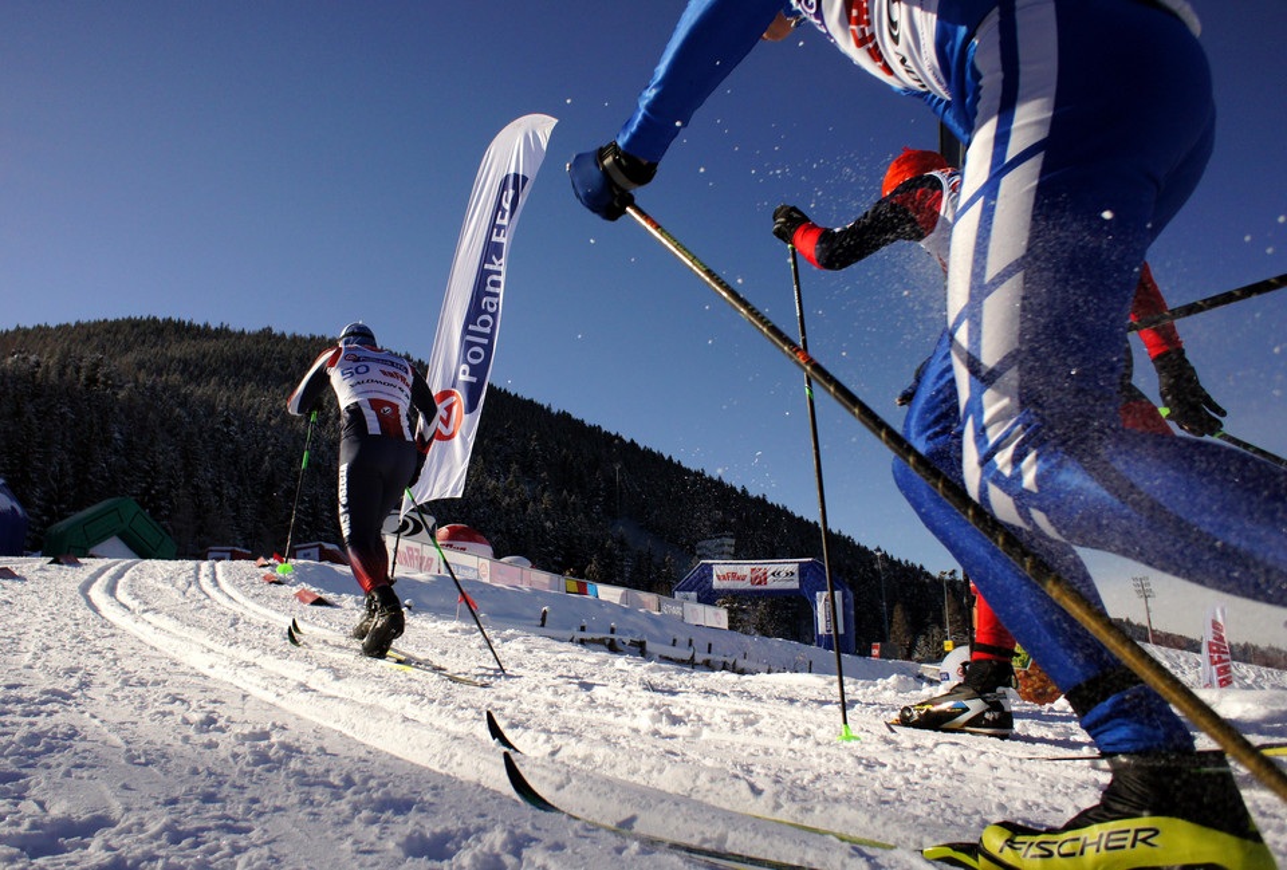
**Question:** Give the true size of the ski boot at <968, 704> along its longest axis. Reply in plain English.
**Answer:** I'd put the ski boot at <968, 704> at 30 cm.

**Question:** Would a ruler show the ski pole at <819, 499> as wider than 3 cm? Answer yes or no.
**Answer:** no

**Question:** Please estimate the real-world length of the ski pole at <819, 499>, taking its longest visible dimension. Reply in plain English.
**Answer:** close to 147 cm

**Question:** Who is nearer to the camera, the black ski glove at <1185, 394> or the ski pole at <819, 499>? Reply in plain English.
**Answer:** Looks like the black ski glove.

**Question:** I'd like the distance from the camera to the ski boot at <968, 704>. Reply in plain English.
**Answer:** About 196 cm from the camera.

